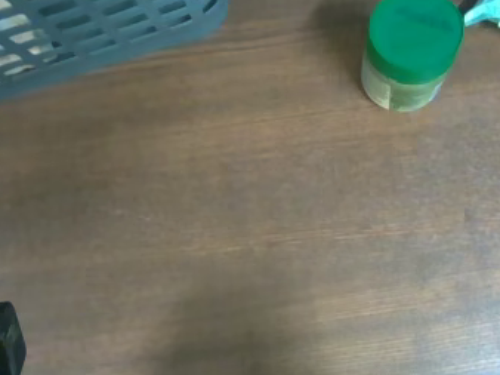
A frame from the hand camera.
Operator: Which way is the green-lidded jar from the hand, and how far along each of the hand's axes in cm?
Robot: 9.9 right, 0.7 up, 26.9 forward
